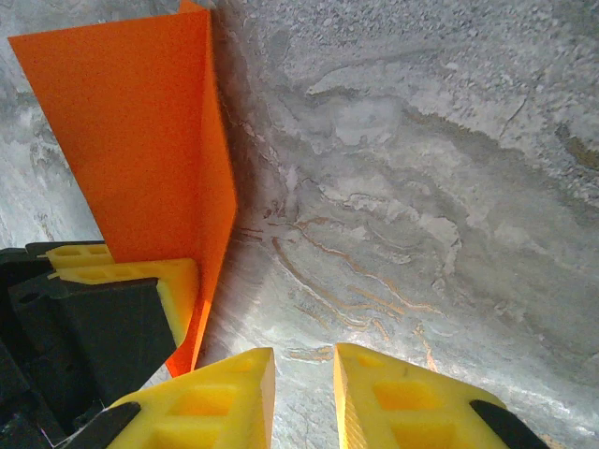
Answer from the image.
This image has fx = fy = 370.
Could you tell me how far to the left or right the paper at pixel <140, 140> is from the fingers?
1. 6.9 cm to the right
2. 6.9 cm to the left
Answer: 2
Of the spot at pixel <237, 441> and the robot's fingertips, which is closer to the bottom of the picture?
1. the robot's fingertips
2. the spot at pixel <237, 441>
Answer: 2
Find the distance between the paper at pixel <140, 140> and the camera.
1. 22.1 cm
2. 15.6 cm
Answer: 2
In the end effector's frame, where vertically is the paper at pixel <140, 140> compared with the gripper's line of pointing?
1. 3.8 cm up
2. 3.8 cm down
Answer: 1
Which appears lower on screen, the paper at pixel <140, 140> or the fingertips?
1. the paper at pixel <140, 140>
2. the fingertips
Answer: 2
